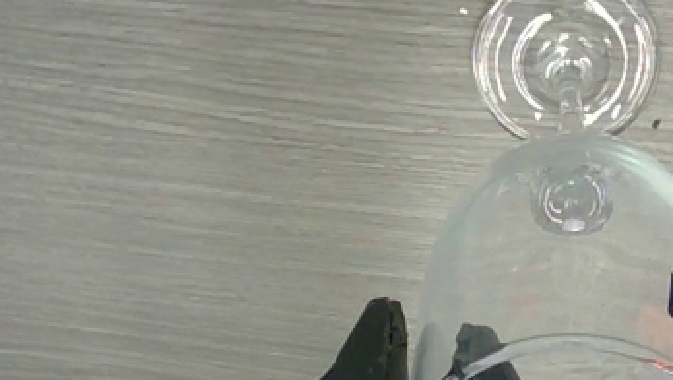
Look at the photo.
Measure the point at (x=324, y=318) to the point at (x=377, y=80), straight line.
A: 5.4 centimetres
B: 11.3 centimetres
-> B
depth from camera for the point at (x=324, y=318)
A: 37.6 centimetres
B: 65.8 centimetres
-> A
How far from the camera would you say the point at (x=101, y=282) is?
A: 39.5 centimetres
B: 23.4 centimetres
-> A
